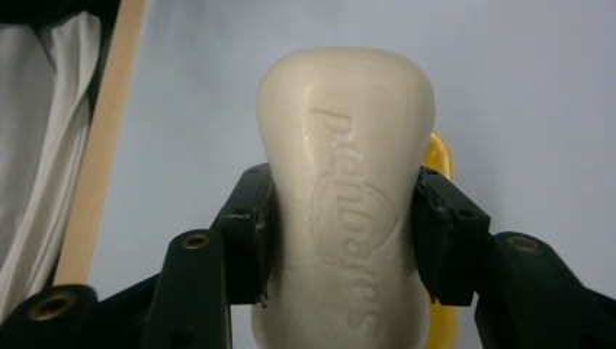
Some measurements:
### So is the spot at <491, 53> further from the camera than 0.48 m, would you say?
No

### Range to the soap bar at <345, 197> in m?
0.077 m

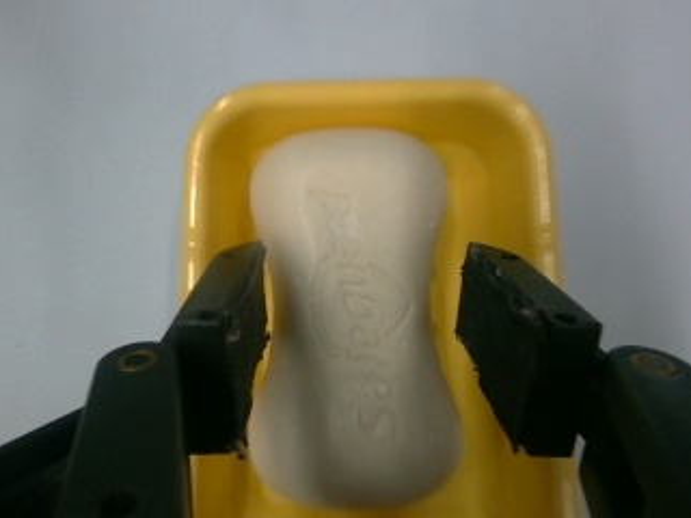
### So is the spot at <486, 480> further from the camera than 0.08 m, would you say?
Yes

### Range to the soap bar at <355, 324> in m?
0.087 m

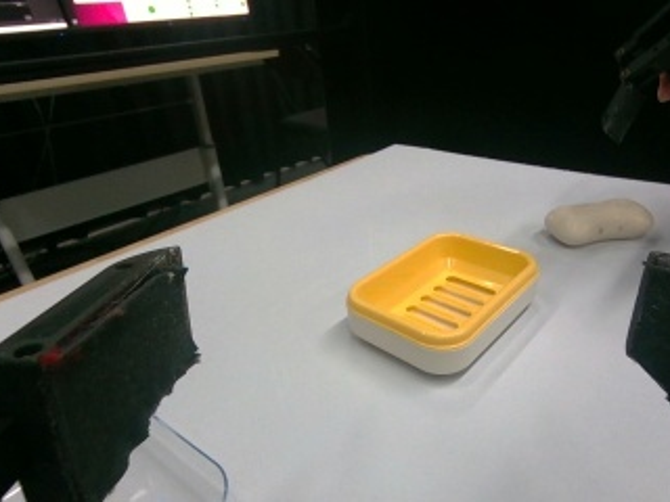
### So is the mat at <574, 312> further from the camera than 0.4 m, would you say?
No

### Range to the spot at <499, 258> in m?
0.345 m

